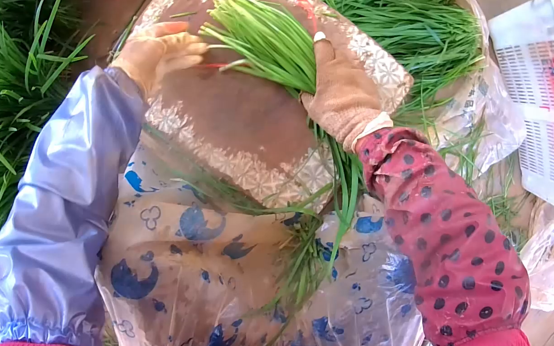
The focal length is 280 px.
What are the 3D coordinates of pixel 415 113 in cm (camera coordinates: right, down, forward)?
(37.0, -16.0, 66.4)

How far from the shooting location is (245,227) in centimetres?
33.9

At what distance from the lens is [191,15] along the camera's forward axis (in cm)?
37.4

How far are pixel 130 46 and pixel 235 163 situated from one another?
0.230 metres

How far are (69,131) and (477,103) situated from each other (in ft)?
2.838

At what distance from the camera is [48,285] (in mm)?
141

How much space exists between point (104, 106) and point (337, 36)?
1.105ft

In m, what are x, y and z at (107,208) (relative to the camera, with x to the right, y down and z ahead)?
(-0.178, 0.037, 0.254)

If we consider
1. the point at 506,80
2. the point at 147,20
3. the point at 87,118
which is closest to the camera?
the point at 87,118

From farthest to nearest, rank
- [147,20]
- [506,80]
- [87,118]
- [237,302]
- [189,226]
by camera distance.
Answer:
[506,80] > [147,20] > [237,302] > [189,226] > [87,118]

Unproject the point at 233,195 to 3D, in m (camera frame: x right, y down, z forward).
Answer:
(-0.075, 0.039, 0.476)

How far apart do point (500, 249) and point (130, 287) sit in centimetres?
35.9

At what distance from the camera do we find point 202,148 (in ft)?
1.360

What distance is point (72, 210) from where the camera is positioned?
0.214 meters

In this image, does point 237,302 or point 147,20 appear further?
point 147,20

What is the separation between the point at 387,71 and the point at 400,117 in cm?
29.0

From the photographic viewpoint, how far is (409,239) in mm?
251

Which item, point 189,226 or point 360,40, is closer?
point 189,226

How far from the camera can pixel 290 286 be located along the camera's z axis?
0.423m

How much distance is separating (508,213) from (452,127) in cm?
44.5

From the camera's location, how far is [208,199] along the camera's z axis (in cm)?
46.9

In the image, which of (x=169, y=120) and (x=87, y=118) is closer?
(x=87, y=118)

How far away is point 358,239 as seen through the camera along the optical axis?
33.7cm
